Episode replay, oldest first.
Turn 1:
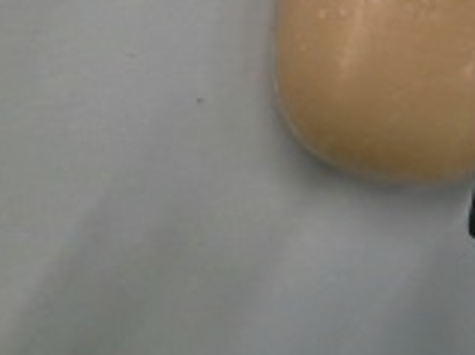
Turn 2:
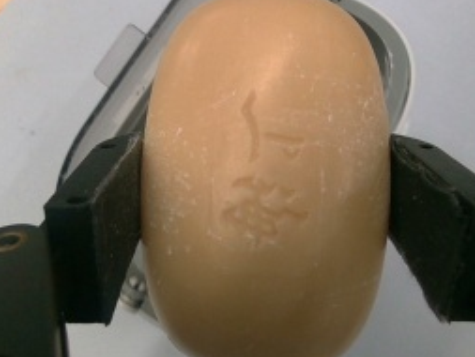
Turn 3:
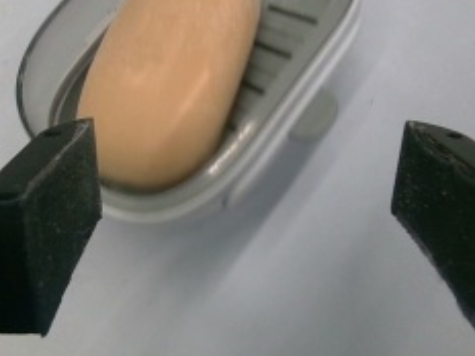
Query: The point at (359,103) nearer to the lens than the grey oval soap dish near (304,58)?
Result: No.
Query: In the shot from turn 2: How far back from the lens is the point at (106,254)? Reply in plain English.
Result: Close to 78 millimetres.
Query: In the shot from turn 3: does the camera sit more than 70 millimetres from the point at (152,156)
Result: Yes.
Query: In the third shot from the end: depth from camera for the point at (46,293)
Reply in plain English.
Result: About 144 millimetres from the camera.
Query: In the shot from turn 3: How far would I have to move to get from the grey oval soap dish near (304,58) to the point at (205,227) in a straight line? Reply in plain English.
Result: Straight line: 80 millimetres.
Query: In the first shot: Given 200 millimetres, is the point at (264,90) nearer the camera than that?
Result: Yes.
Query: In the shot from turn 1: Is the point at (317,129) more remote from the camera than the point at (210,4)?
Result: No.
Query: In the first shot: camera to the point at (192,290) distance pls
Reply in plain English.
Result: Estimated at 148 millimetres.
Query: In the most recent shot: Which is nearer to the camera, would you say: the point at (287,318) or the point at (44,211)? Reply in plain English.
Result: The point at (44,211), by the look of it.
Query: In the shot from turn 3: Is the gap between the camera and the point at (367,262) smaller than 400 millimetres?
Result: Yes.
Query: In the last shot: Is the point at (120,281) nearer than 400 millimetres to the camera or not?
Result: Yes.
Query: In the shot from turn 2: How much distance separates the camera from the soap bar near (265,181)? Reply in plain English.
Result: The depth is 83 millimetres.
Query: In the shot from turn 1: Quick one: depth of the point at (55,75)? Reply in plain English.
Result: 155 millimetres or so.
